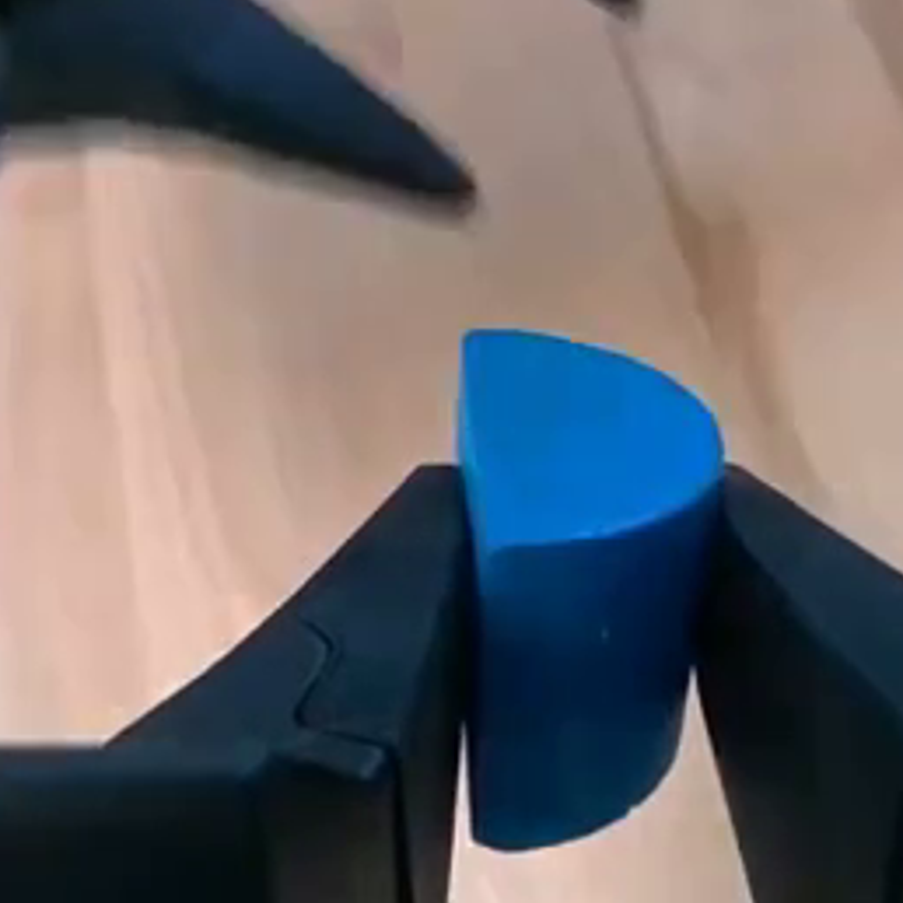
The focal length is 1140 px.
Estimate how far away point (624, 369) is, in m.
0.110
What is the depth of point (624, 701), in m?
0.092
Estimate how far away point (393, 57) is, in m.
0.265
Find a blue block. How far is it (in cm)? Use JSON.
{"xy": [572, 558], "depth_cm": 8.5}
